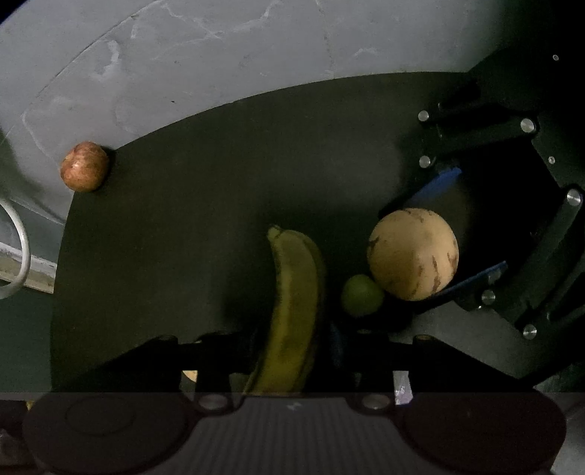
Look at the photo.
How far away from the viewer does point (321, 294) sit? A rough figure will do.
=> 6 inches
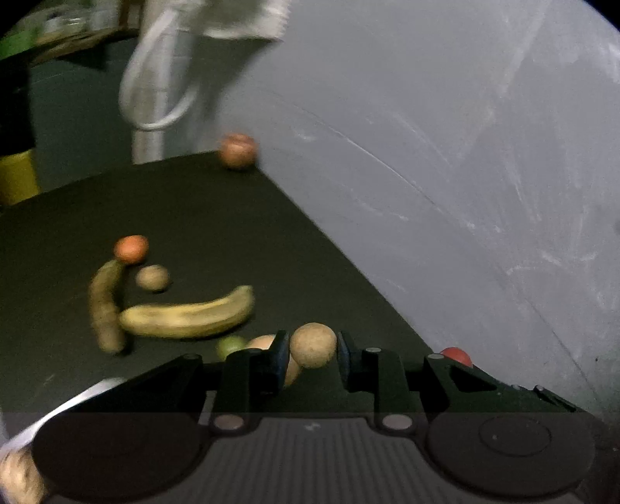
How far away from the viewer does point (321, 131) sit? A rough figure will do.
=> 14 inches
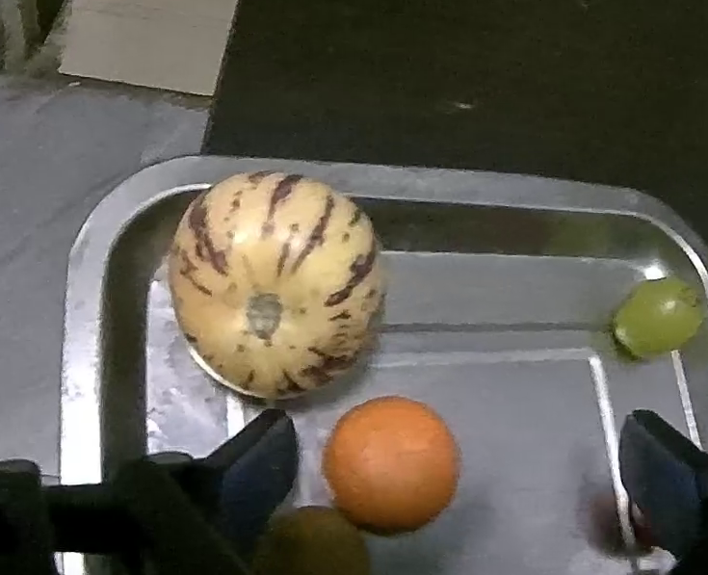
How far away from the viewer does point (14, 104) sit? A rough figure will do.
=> 40 inches
